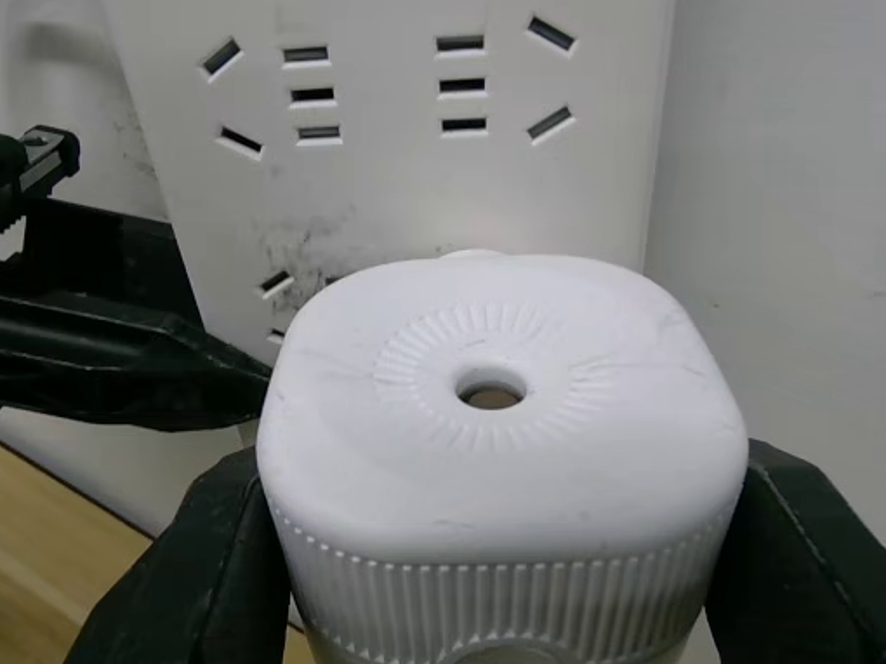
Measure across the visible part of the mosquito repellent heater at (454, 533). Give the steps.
Physical size ~ 5.2 cm
Opposite edges: (290, 578), (746, 454)
Apparent size = sqrt((746 - 290)**2 + (578 - 454)**2) = 473 px
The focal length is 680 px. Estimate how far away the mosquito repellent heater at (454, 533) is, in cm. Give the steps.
Depth = focal length * physical size / apparent size = 680 * 5.2 / 473 = 7.5 cm
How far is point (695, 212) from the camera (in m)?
0.144
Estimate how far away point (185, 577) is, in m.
0.066
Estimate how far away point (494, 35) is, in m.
0.095
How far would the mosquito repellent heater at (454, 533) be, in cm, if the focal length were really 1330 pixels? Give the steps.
Depth = focal length * physical size / apparent size = 1330 * 5.2 / 473 = 14.6 cm
